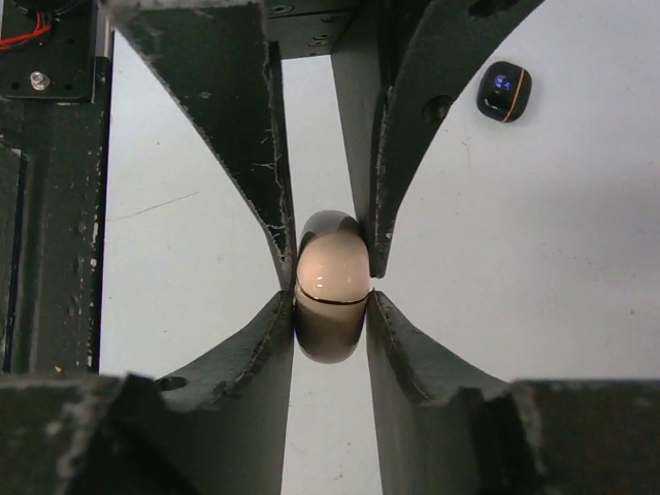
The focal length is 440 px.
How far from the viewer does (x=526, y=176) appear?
1.313 feet

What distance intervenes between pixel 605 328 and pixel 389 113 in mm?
383

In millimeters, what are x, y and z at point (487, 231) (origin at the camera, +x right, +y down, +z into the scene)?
(138, -14, 389)

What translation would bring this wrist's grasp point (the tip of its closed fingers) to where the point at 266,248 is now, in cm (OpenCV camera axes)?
(-5.2, -1.7, 21.7)

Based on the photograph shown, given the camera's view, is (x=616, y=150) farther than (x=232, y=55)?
Yes

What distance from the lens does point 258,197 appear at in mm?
114

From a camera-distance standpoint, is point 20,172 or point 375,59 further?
point 20,172

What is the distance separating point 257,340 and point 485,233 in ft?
1.08

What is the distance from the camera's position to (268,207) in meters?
0.12

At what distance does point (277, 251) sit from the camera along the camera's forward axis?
0.13 meters

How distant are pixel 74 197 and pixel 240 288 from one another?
0.15m

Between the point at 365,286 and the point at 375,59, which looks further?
the point at 365,286

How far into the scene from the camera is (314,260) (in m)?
0.13

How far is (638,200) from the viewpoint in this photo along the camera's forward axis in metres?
0.41

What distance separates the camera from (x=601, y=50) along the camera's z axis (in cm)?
42.9

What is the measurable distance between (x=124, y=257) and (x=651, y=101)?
505 millimetres

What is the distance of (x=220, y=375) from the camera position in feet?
0.26

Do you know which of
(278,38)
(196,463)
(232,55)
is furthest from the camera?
(278,38)

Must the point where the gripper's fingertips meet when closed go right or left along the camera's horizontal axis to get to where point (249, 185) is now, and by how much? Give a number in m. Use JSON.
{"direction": "left", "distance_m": 0.020}

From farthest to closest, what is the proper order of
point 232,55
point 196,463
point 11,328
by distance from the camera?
1. point 11,328
2. point 232,55
3. point 196,463

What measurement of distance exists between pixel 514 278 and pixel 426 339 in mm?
316

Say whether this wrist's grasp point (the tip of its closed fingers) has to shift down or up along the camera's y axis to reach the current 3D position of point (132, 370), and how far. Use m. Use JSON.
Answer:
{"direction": "down", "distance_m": 0.077}

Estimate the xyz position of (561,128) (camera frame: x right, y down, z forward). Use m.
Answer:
(0.216, -0.111, 0.411)

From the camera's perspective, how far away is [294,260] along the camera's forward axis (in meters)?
0.14

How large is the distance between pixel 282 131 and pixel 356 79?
0.103 feet

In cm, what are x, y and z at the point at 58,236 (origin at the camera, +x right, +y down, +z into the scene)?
(-21.4, -0.9, 34.8)

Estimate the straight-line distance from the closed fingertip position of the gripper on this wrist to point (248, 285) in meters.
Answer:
0.22
